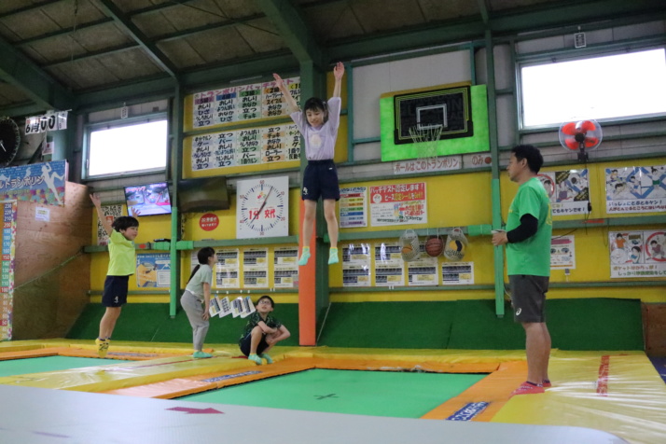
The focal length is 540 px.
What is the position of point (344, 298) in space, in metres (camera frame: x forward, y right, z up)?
(7.63, 0.17, -1.08)

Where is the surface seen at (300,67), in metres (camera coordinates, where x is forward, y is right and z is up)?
(7.71, -0.46, 2.22)

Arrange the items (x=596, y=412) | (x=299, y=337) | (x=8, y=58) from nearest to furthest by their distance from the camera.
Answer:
(x=596, y=412)
(x=299, y=337)
(x=8, y=58)

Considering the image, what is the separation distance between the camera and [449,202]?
7.20m

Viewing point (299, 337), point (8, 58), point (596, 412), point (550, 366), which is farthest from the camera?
point (8, 58)

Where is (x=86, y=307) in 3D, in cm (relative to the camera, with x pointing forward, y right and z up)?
(935, -430, -149)

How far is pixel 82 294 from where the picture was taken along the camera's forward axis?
9.37 metres

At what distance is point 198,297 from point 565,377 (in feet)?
11.5

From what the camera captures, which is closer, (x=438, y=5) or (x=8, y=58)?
(x=438, y=5)

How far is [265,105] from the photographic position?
8.38 metres

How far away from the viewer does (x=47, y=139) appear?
9680 millimetres

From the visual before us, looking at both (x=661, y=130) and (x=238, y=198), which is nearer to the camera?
(x=661, y=130)

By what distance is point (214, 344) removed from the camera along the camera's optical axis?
749 centimetres

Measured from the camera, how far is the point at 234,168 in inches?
335

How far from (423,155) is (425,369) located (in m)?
3.17

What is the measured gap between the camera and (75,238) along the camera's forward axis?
9352 millimetres

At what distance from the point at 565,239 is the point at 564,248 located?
0.12 meters

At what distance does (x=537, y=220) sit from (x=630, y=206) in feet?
14.0

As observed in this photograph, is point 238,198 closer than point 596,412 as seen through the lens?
No

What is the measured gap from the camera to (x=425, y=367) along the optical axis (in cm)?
528

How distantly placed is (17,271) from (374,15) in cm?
660

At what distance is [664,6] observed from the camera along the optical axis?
6.46 m

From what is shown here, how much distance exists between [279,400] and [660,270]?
4997 mm
